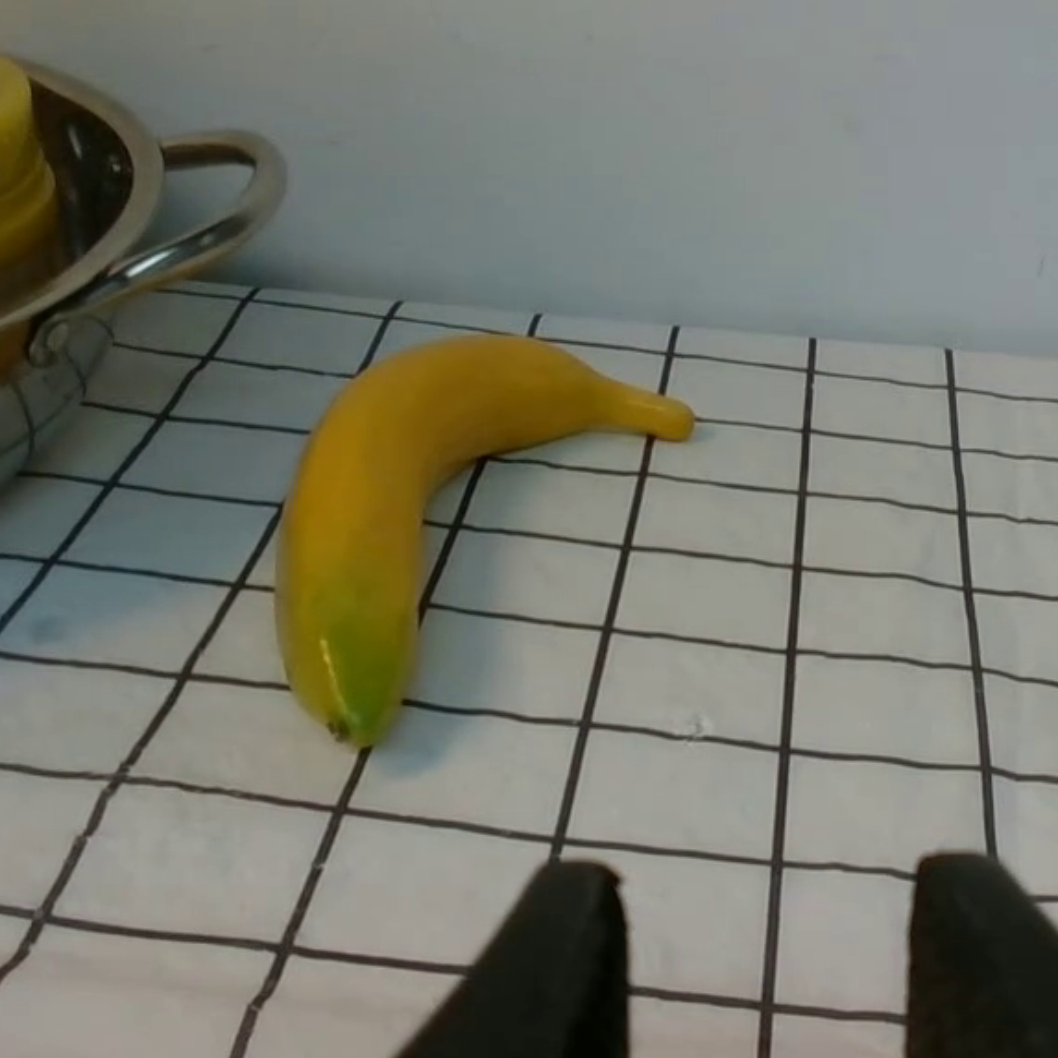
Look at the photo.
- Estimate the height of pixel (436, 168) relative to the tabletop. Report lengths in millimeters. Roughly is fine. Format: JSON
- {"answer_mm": 47}
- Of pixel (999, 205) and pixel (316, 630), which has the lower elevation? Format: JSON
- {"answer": "pixel (316, 630)"}
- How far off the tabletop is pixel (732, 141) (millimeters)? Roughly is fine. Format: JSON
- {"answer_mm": 68}
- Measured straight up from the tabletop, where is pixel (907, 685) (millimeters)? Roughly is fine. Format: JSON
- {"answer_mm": 0}
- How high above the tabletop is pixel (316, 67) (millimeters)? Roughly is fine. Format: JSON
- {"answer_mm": 79}
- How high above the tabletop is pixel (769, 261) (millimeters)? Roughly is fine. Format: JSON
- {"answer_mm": 25}
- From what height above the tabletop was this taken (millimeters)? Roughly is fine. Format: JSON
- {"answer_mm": 255}
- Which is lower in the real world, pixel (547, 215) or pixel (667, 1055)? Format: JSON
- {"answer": "pixel (667, 1055)"}
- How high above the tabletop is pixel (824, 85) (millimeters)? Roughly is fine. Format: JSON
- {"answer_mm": 89}
